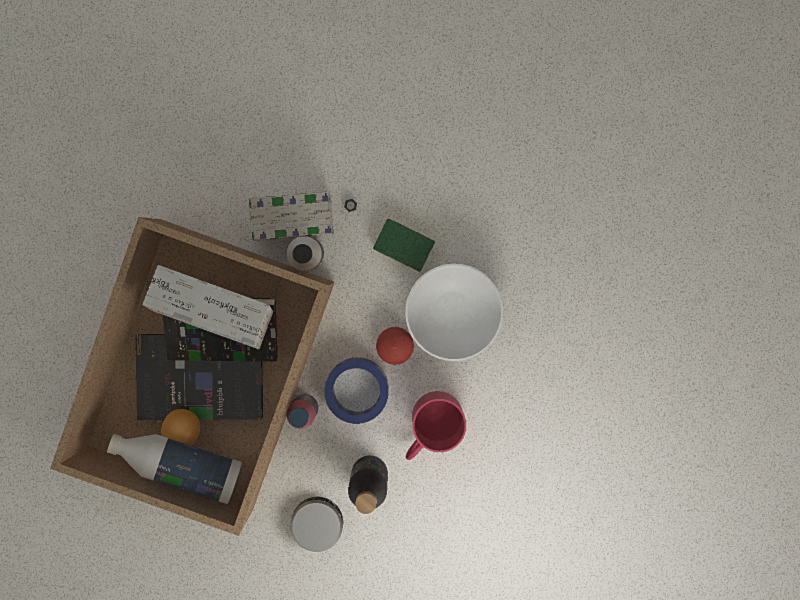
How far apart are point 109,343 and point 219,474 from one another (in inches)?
10.32

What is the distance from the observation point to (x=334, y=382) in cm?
193.3

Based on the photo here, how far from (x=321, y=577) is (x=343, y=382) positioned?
0.324 metres

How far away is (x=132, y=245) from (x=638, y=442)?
86.8 cm

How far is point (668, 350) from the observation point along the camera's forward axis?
1979 millimetres

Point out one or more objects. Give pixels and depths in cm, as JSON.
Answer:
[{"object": "book", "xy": [195, 385], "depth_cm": 195.6}, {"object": "mug", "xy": [437, 423], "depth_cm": 198.1}]

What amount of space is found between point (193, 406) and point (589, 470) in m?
0.653

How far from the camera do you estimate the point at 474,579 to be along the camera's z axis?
6.553ft

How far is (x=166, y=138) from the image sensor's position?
196.2 centimetres

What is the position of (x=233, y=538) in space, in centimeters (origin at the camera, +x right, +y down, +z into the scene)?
(-27.3, 39.2, 199.4)

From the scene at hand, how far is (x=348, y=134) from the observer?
6.438 ft

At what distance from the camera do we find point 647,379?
198.2 cm

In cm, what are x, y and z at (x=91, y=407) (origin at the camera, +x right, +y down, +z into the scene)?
(-48.2, 16.8, 189.8)

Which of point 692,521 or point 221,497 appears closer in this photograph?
point 221,497

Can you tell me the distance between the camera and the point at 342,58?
1.956 metres

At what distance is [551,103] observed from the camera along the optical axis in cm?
196.0
